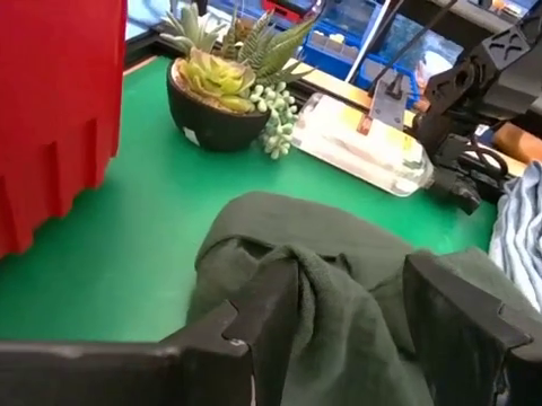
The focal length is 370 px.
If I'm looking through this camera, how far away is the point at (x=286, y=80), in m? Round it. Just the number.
0.35

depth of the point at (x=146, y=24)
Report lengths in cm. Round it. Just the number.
45

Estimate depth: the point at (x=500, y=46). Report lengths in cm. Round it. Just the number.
34

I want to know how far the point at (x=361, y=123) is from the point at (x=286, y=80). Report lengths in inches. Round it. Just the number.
4

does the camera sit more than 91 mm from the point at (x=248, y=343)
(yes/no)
No

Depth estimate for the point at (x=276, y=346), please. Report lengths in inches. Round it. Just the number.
3

